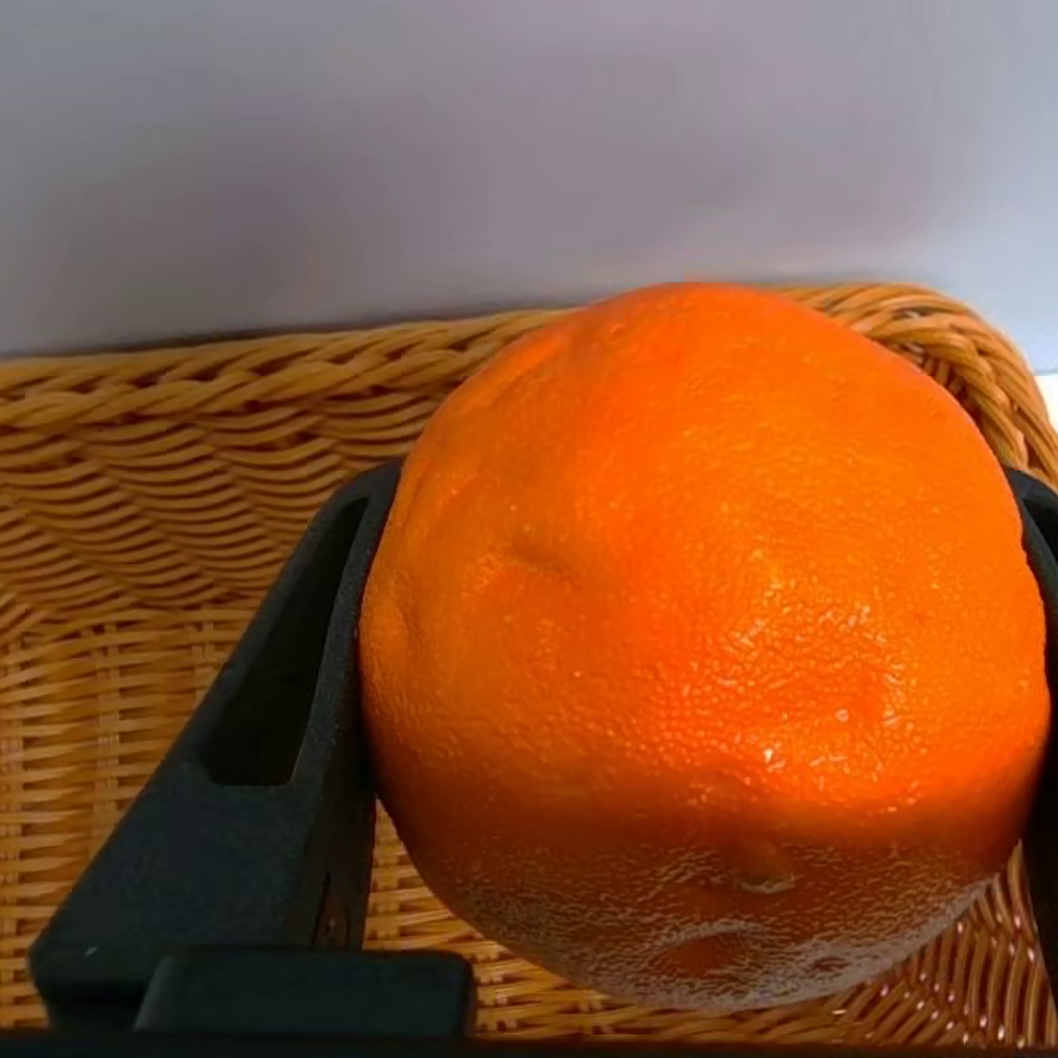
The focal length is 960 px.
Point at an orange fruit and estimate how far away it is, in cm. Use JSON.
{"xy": [703, 629], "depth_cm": 7.5}
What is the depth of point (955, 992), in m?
0.21
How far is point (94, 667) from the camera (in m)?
0.25
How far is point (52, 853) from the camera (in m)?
0.24
